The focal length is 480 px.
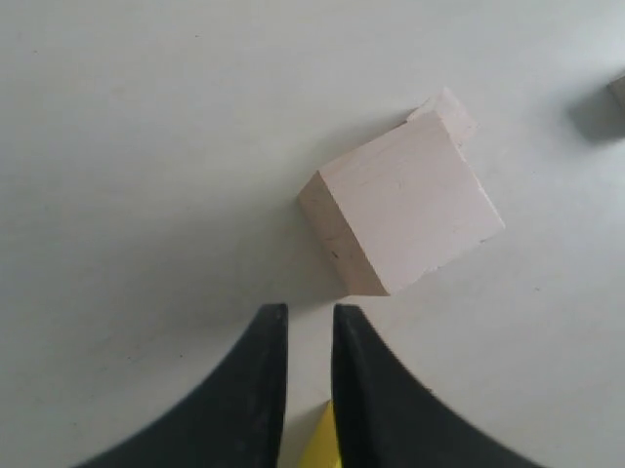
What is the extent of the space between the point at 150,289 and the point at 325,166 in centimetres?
13.7

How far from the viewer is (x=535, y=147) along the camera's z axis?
374 mm

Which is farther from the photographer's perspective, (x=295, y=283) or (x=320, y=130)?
(x=320, y=130)

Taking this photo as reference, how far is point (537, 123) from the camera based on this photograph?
0.377 metres

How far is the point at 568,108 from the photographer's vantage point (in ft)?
1.263

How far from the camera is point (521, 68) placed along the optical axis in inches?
15.06

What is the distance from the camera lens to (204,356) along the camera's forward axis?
0.990 ft

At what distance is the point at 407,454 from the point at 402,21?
1.178ft

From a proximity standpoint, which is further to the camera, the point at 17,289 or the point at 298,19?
the point at 298,19

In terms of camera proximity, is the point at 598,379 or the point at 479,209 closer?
the point at 479,209

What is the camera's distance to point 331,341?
319 mm

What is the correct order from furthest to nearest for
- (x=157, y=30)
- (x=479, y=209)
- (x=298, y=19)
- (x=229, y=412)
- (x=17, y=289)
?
(x=298, y=19)
(x=157, y=30)
(x=17, y=289)
(x=479, y=209)
(x=229, y=412)

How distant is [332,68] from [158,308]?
20.5cm

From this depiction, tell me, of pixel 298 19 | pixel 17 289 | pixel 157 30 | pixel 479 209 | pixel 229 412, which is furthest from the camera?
pixel 298 19

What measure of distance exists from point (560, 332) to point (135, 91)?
0.343 metres

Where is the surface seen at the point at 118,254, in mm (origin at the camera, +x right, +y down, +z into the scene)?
(-120, 27, 302)

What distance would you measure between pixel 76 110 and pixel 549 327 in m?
0.357

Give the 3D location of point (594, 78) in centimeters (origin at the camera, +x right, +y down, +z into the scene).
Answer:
(23.0, -10.9, 39.4)

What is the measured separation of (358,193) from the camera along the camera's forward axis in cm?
25.8

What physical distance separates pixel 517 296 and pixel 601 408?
0.326 feet

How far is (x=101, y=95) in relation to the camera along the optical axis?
0.316m

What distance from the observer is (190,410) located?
0.072 meters

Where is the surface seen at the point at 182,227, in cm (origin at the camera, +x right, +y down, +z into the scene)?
(-8.3, 1.0, 31.2)
